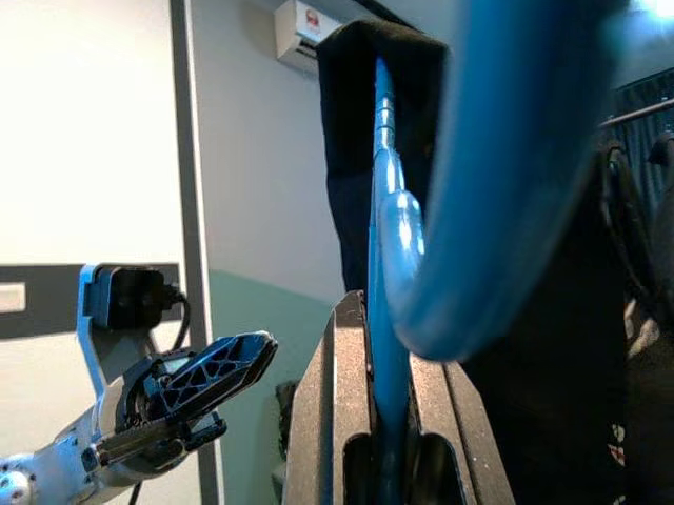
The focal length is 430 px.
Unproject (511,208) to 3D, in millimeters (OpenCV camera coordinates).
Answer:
(23, -5, 57)

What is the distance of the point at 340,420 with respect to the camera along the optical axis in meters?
0.066

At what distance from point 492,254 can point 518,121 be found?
0.71 inches

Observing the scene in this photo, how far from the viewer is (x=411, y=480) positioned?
0.070 metres

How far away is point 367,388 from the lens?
0.072m

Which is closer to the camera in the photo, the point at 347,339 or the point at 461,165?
the point at 461,165

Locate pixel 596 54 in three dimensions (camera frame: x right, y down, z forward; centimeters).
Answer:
(3.3, -2.4, 5.4)

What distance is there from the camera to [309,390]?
0.236 ft

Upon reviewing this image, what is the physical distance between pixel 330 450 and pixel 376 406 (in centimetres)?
1.2

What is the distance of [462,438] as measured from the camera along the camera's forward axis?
0.067 meters

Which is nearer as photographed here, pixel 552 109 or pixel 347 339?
pixel 552 109

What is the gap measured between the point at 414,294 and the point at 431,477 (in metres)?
0.030

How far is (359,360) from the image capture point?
7.6 cm

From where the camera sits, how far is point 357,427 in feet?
0.215

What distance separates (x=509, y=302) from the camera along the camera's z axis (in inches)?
2.44

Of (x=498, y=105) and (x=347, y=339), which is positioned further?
(x=347, y=339)

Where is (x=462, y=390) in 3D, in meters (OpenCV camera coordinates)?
(0.022, 0.025, 0.074)

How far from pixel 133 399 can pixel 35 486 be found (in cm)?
9.8

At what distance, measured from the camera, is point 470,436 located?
66mm

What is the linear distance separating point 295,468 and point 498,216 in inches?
1.81
